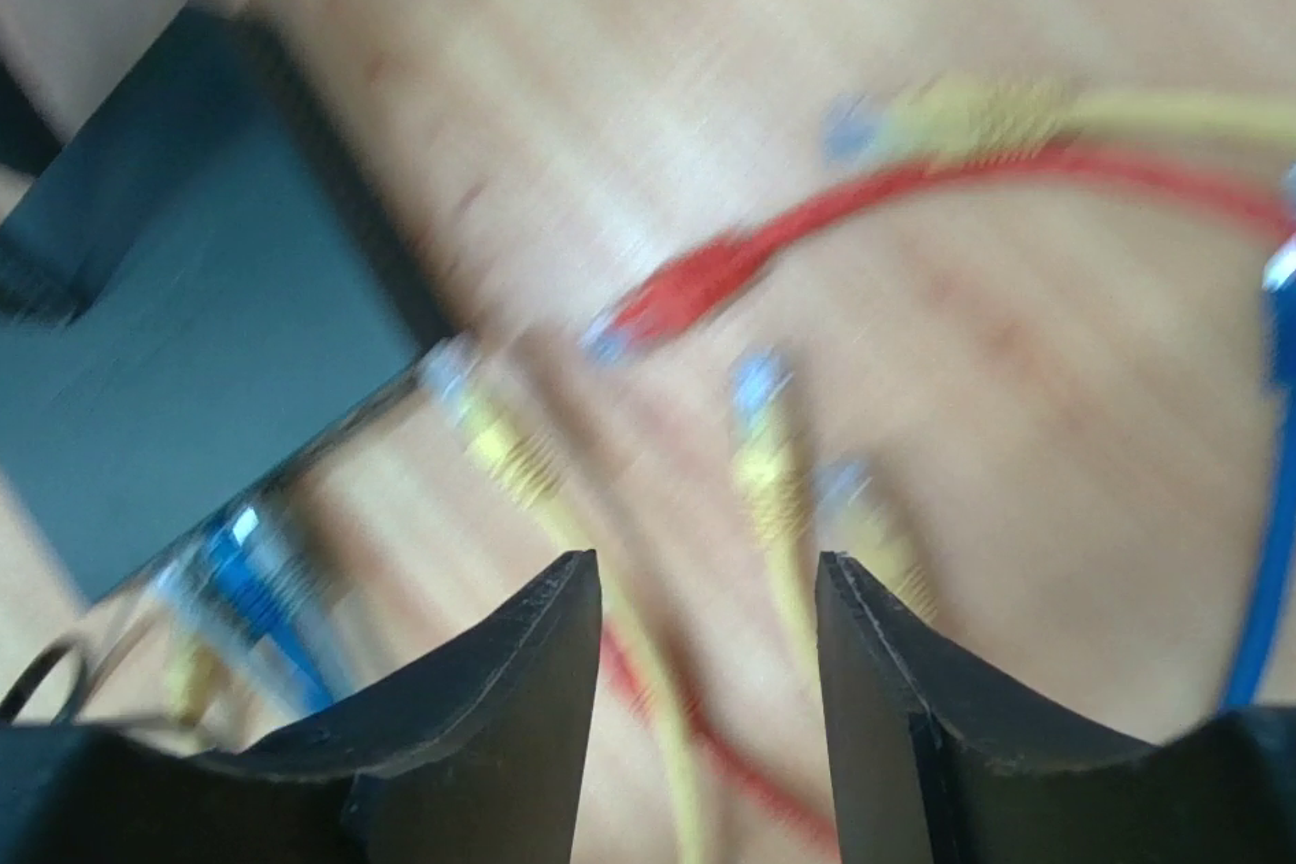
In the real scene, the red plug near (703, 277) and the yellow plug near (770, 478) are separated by 51 millimetres, point to point.
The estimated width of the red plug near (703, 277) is 16 millimetres.
